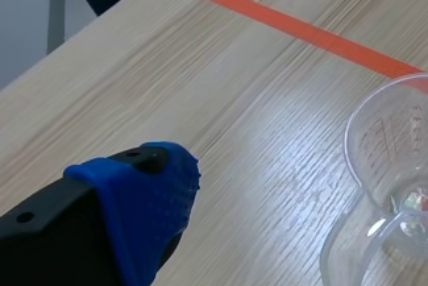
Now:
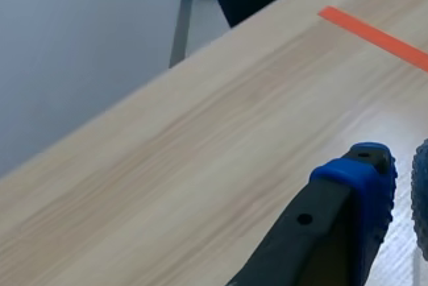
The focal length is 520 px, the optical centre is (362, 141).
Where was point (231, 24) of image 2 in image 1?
[97, 12]
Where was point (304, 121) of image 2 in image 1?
[191, 117]
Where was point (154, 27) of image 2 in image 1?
[22, 18]
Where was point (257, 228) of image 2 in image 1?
hidden
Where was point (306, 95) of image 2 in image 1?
[189, 87]
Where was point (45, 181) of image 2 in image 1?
out of view
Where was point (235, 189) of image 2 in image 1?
hidden
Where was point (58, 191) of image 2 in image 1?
out of view
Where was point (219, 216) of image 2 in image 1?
hidden
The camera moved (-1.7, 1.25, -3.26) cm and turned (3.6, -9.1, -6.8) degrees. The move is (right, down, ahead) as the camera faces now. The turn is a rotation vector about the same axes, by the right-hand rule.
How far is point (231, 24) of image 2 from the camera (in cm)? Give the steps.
Same point in image 1: (97, 12)
Lens distortion: small
Corrected for the turn = (97, 12) rotated by (-3.6, 9.1, 6.8) degrees = (210, 30)
Parallax in x = 210 - 231 = -21 px
Pixels from centre = 210 - 362 = -152 px
Depth = (focal length · move right - pixels from centre · move ahead) / parallax = (520 · (-1.7) - (-152) · (-3.26)) / (-21) = (-884 - 495.52) / (-21) = -1379.52 / (-21) = 65.7 cm
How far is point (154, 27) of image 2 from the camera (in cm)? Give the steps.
Same point in image 1: (22, 18)
Lens distortion: too large to triangulate
Estimated depth ≈ 159.7 cm
